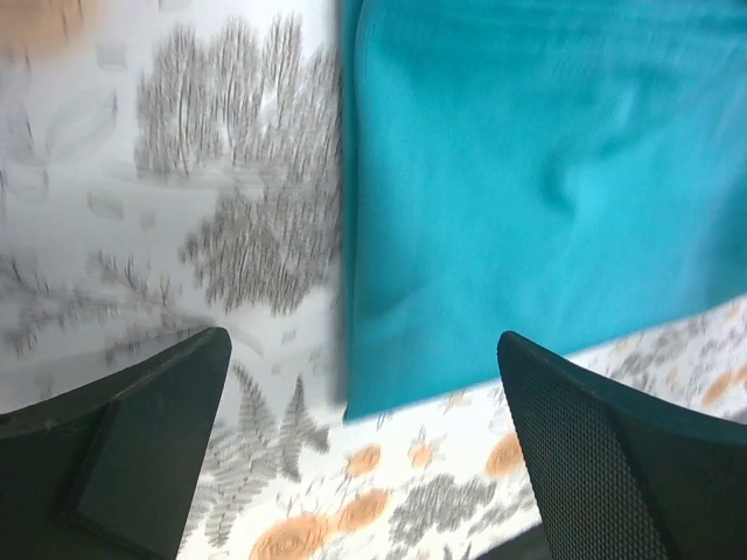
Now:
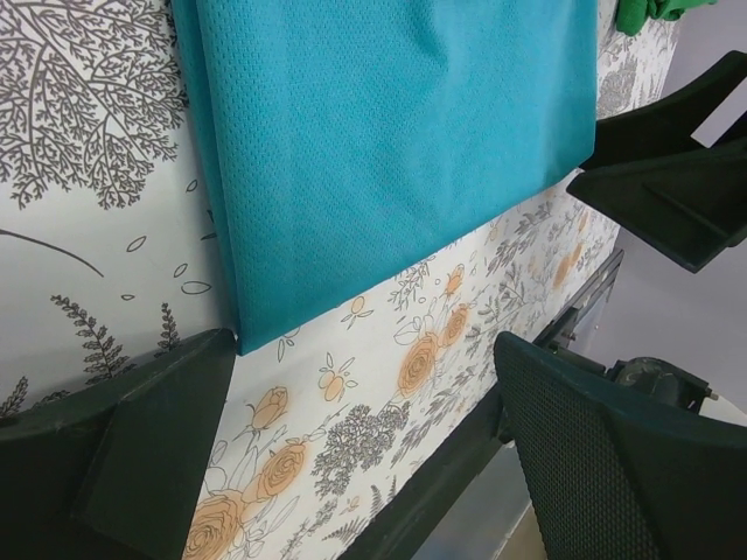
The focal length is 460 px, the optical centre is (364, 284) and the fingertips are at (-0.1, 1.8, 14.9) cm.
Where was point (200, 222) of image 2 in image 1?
[335, 325]
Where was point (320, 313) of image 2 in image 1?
[421, 397]
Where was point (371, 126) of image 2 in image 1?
[489, 263]
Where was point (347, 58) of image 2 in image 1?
[472, 219]
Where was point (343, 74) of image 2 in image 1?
[469, 227]
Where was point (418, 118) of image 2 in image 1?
[538, 256]
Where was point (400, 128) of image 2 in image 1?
[519, 264]
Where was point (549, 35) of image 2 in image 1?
[705, 188]
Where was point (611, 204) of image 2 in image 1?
out of view
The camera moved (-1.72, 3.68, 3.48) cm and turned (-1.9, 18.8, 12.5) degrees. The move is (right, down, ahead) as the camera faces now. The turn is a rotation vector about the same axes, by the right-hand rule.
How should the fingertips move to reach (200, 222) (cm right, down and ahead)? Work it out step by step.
Match in image 1: (335, 325)
Lens distortion: small
Without the rotation = (335, 325) rotated by (1.9, -18.8, -12.5) degrees = (185, 335)
Shift in y = 335 - 222 = 113 px
Pixels from centre = 335 - 284 = 51 px
Depth = (focal length · move down - pixels from centre · move ahead) / shift = (460 · 3.68 - 51 · 3.48) / 113 = (1692.8 - 177.48) / 113 = 1515.32 / 113 = 13.4 cm
Right of the camera = (x - centre x) · depth / focal length = (200 - 364) · 13.4 / 460 = -4.8 cm
Down from the camera = (y - centre y) · depth / focal length = (222 - 284) · 13.4 / 460 = -1.8 cm
From the fingertips = (right, down, depth) - fingertips = (-4.8, -1.8, 13.4) - (-0.1, 1.8, 14.9) = (-4.7, -3.6, -1.5) cm
Between the fingers? no
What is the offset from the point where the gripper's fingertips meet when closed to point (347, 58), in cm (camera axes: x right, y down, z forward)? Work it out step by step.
Match in image 1: (472, 219)
Lens distortion: small
Without the rotation = (472, 219) rotated by (1.9, -18.8, -12.5) degrees = (302, 199)
Shift in y = 199 - 58 = 141 px
Pixels from centre = 199 - 284 = -85 px
Depth = (focal length · move down - pixels from centre · move ahead) / shift = (460 · 3.68 - (-85) · 3.48) / 141 = (1692.8 - (-295.8)) / 141 = 1988.6 / 141 = 14.1 cm
Right of the camera = (x - centre x) · depth / focal length = (347 - 364) · 14.1 / 460 = -0.5 cm
Down from the camera = (y - centre y) · depth / focal length = (58 - 284) · 14.1 / 460 = -6.9 cm
From the fingertips = (right, down, depth) - fingertips = (-0.5, -6.9, 14.1) - (-0.1, 1.8, 14.9) = (-0.4, -8.7, -0.8) cm
Between the fingers? no
